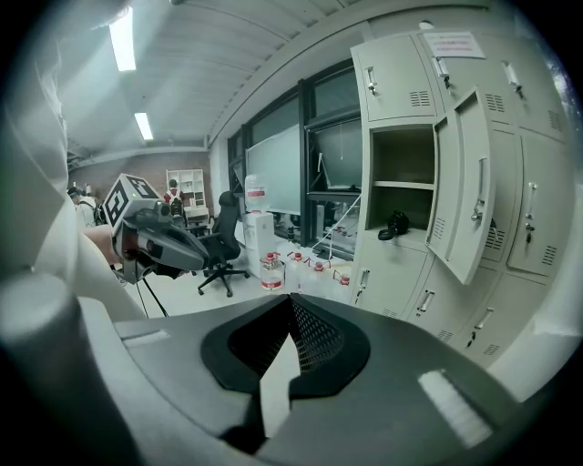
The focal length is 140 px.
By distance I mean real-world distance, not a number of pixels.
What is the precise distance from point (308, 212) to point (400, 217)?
1.249m

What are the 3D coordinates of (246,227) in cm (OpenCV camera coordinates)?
(-56.6, -0.7, 165.0)

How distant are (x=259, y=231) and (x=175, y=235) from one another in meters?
1.364

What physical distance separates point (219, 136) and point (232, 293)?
11.926 ft

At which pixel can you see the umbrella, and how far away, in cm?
(393,225), 47.7 cm

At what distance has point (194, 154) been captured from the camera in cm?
316.3

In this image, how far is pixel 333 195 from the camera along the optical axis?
137.3 cm

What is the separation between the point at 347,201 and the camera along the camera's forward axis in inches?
50.18

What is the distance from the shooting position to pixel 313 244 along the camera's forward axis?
5.888ft

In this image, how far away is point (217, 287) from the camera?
150.6 cm

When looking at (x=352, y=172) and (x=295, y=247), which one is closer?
(x=352, y=172)

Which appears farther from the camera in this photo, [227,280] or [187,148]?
[187,148]

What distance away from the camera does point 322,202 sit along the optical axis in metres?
1.708

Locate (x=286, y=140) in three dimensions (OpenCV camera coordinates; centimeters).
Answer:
(-8.3, -126.1, 177.7)

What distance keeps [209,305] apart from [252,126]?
3.172m

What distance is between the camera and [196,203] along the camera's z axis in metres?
3.466

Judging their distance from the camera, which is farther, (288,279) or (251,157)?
(251,157)

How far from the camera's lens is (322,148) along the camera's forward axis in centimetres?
146.6
